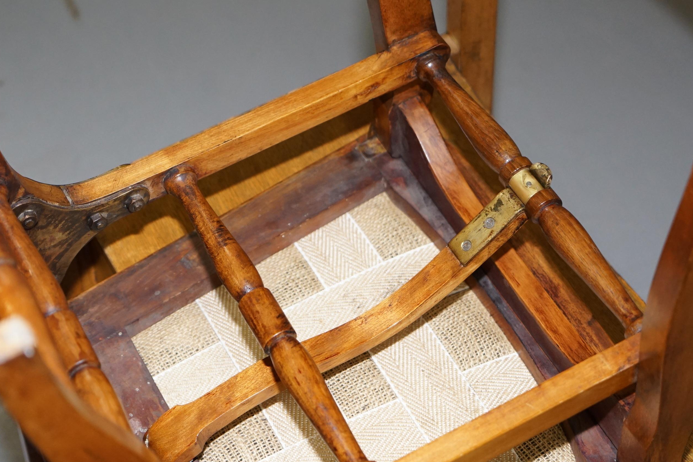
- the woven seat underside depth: 1.4 meters.
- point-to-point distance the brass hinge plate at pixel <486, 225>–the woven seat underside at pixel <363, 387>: 0.2 meters.
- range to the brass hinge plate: 1.4 meters.
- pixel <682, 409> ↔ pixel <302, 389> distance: 0.3 meters.
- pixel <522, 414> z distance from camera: 1.2 meters.
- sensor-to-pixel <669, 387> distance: 1.2 meters.
